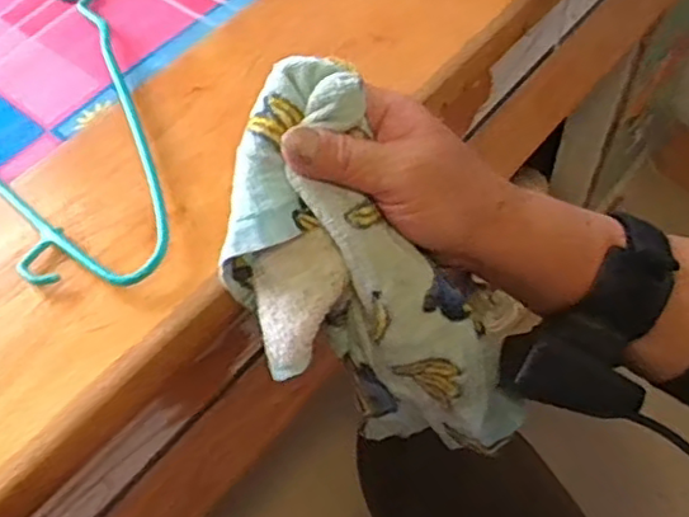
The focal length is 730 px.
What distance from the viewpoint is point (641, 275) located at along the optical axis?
34.5 cm

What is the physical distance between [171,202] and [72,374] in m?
0.097

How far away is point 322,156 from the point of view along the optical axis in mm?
313

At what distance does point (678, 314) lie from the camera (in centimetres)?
34.9

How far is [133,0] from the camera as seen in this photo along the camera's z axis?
0.485 metres

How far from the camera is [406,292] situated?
0.338 m

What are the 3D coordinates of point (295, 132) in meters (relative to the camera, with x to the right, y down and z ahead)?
(-0.021, -0.052, 0.308)

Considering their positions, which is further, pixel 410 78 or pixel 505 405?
pixel 410 78

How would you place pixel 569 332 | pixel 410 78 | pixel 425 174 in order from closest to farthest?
pixel 425 174 → pixel 569 332 → pixel 410 78

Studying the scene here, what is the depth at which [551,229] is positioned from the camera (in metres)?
0.339

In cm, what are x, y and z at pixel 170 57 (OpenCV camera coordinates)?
(-10.4, -12.0, 44.3)

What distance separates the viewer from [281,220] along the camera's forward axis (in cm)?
32.4

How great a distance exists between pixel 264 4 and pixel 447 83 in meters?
0.126

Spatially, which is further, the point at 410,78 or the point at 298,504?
the point at 298,504

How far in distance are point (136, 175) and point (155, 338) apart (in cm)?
9.6

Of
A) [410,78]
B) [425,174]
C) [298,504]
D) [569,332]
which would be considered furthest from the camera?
[298,504]

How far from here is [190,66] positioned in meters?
0.434

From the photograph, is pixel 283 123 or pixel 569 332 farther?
pixel 569 332

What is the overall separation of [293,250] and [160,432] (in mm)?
156

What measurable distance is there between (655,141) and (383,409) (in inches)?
40.41

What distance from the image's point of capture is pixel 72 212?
38.1cm

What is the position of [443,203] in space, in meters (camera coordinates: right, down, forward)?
(0.043, -0.024, 0.320)

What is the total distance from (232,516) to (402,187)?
0.825m
